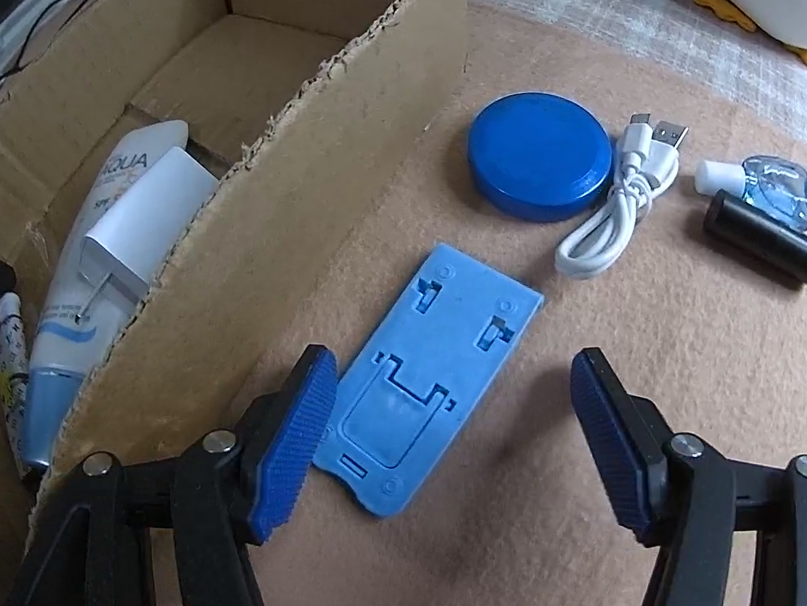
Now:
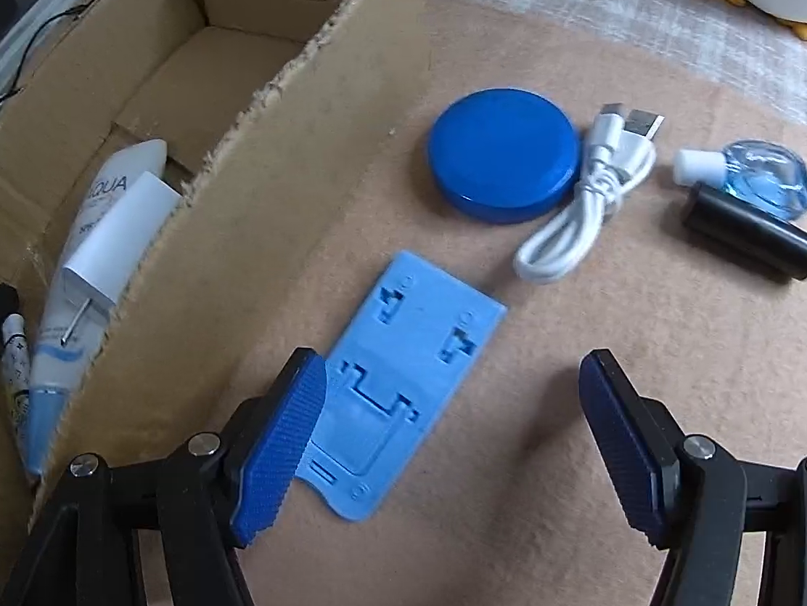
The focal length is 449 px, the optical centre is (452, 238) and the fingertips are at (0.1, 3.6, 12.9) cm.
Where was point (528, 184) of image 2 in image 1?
[565, 185]
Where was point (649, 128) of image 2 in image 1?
[677, 138]
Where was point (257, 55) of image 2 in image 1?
[284, 45]
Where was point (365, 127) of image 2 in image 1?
[409, 118]
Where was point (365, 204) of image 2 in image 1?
[400, 197]
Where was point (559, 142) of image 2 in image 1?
[593, 147]
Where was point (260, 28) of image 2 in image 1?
[289, 19]
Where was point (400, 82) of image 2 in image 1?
[443, 78]
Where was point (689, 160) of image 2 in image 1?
[712, 171]
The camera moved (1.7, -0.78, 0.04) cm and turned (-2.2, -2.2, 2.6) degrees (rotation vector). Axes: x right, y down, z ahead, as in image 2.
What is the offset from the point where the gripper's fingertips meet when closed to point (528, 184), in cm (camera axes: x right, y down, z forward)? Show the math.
Same point in image 1: (565, 185)
Lens distortion: small
Corrected for the turn = (565, 185) rotated by (2.2, 2.2, -2.6) degrees = (581, 161)
Shift in x = 581 - 528 = 53 px
Pixels from centre = 581 - 452 = 129 px
Depth = (focal length × move right - pixels from centre × move ahead) / shift = (449 × 1.7 - 129 × 0.04) / 53 = (763.3 - 5.16) / 53 = 758.14 / 53 = 14.3 cm
Right of the camera = (x - centre x) × depth / focal length = (528 - 452) × 14.3 / 449 = 2.4 cm
Down from the camera = (y - centre y) × depth / focal length = (184 - 238) × 14.3 / 449 = -1.7 cm
Offset = (right, down, depth) - fingertips = (2.4, -1.7, 14.3) - (0.1, 3.6, 12.9) = (2.3, -5.3, 1.4) cm
Between the fingers? no
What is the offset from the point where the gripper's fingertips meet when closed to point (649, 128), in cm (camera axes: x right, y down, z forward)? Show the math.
Same point in image 1: (677, 138)
Lens distortion: too large to triangulate
Depth ≈ 14.2 cm
Right of the camera ≈ 6.8 cm
Down from the camera ≈ -3.8 cm
Offset = (right, down, depth) - fingertips = (6.8, -3.8, 14.2) - (0.1, 3.6, 12.9) = (6.7, -7.4, 1.3) cm
Between the fingers? no
